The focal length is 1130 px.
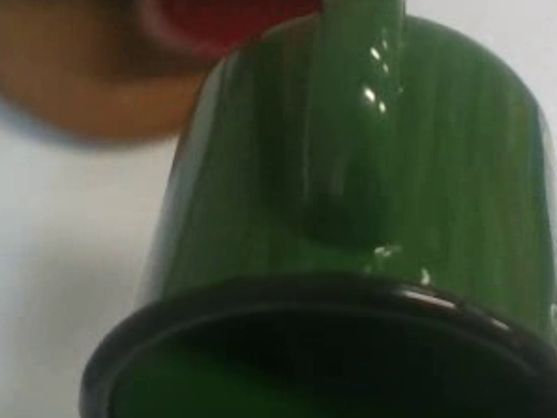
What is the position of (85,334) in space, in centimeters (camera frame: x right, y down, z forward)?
(-7.7, 5.0, 46.0)

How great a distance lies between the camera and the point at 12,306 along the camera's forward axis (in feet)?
1.526

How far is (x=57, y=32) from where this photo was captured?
1.513ft

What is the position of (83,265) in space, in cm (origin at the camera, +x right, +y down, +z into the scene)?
(-7.8, 2.3, 46.4)

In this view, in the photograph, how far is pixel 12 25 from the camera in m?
0.462

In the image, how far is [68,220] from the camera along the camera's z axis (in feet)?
1.527

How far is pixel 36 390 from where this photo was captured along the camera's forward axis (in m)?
0.459

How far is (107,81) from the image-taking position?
0.459m

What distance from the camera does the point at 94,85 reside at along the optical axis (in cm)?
45.9

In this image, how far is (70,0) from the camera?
1.518 ft

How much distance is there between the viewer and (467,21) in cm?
46.7
